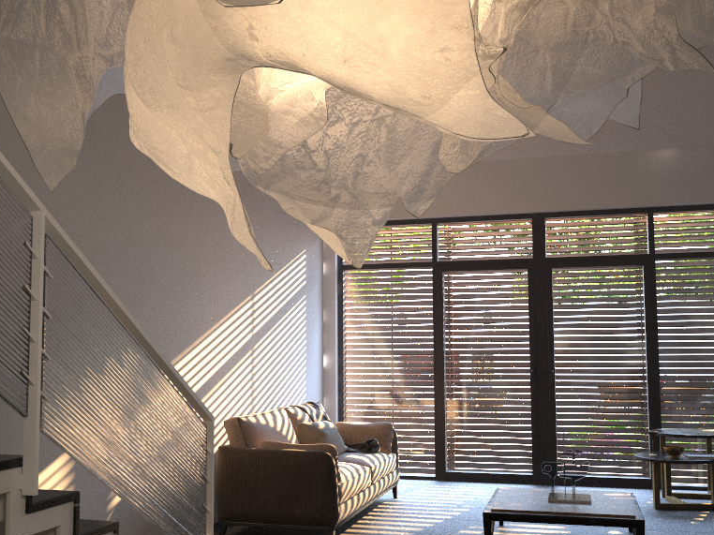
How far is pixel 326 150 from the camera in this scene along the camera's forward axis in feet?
3.40

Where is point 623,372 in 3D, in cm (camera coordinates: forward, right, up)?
(880, 280, -111)

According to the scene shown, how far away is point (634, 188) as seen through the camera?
879 centimetres

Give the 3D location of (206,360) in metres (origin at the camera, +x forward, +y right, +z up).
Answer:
(6.42, -1.17, -0.72)

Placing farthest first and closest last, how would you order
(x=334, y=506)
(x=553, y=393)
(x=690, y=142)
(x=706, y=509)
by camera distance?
1. (x=553, y=393)
2. (x=690, y=142)
3. (x=706, y=509)
4. (x=334, y=506)

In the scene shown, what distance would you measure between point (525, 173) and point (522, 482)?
3.32 m

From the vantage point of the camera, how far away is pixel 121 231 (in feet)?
17.3

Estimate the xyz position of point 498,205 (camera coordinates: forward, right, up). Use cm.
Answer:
(914, 154, 67)

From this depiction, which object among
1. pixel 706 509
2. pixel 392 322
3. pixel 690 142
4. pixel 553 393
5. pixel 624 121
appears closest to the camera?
pixel 624 121

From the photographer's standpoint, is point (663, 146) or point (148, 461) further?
point (663, 146)

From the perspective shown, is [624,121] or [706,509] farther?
[706,509]

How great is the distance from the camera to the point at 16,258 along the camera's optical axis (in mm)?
2785

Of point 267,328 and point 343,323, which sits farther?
point 343,323

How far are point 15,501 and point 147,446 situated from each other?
0.83 meters

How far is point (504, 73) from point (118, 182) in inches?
178

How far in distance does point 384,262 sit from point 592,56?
8.54 metres

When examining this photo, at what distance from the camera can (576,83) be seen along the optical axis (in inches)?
41.9

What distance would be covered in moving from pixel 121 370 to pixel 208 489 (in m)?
1.08

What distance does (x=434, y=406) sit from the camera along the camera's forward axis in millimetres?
9185

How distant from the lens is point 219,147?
711mm

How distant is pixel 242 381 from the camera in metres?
7.10

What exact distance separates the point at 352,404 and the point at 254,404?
233 cm

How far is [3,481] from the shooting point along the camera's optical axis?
275 cm
